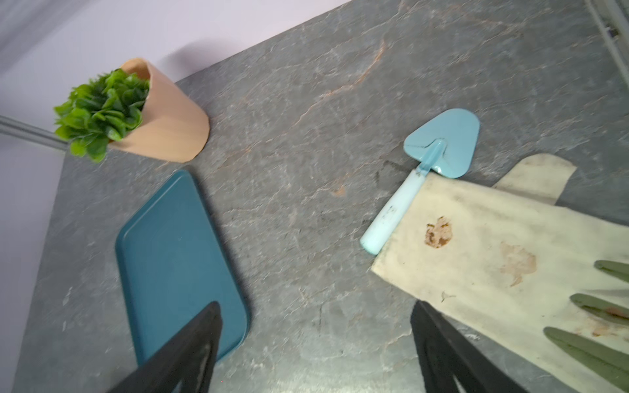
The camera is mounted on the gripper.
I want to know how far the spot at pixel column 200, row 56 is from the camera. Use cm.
44.5 cm.
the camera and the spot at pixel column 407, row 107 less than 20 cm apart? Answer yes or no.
No.
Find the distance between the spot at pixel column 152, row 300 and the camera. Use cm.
38.7 cm.
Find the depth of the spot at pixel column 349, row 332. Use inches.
10.4 in.
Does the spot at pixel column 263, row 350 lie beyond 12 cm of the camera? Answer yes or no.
Yes.
